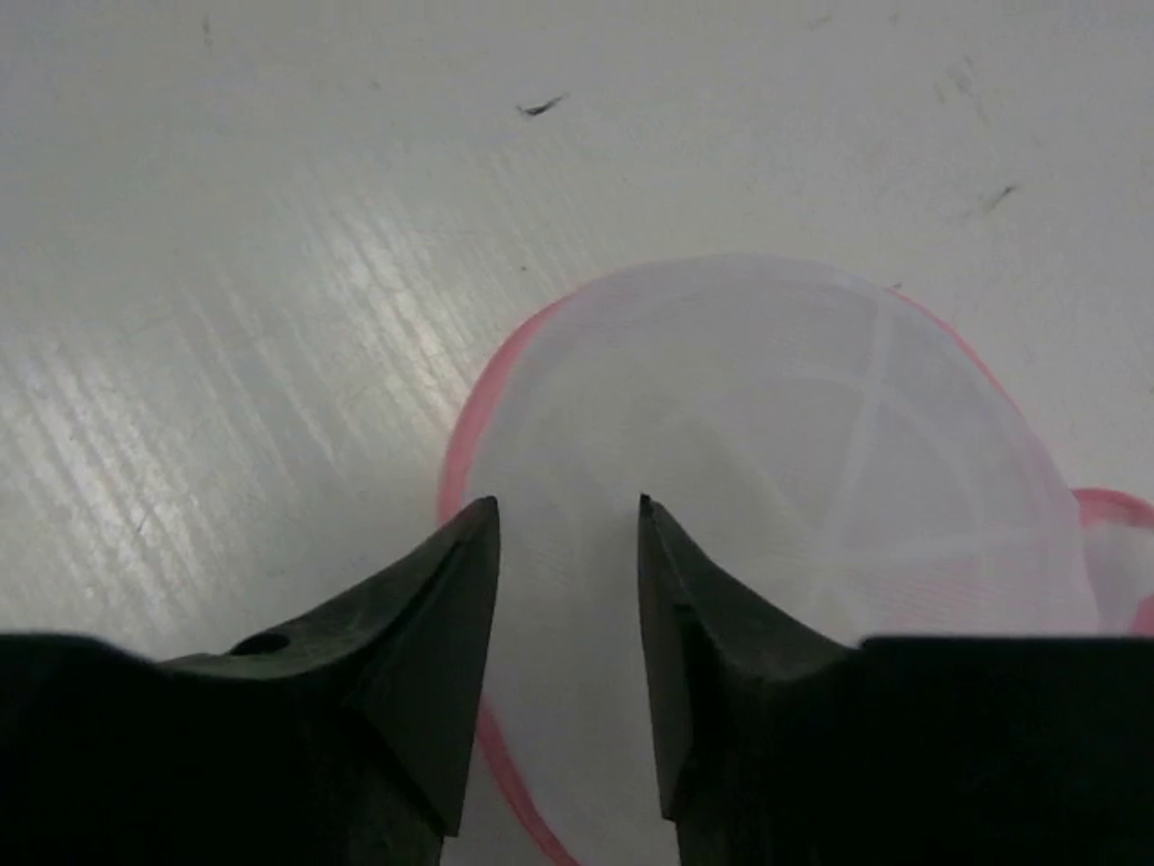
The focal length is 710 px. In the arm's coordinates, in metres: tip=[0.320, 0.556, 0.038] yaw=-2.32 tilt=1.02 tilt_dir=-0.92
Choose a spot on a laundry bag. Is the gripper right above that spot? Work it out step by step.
Laundry bag: pixel (776, 451)
Where the gripper would land: (550, 517)
Error right in the image ≈ 0.061 m
Error up in the image ≈ 0.017 m
Image right, in the arm's axes = (cos(yaw), sin(yaw)) = (cos(-2.32), sin(-2.32)) = (-0.681, -0.732)
Image up, in the arm's axes = (-sin(yaw), cos(yaw)) = (0.732, -0.681)
Move = error right × image right + error up × image up = 0.061 × (-0.681, -0.732) + 0.017 × (0.732, -0.681) = (-0.029, -0.056) m
Target = tip + move = (0.320, 0.556) + (-0.029, -0.056) = (0.291, 0.500) m
Length of the move = √((-0.029)² + (-0.056)²) = 0.063 m
Lined up (within 0.02 m)? 0.063 ≥ 0.02, so no
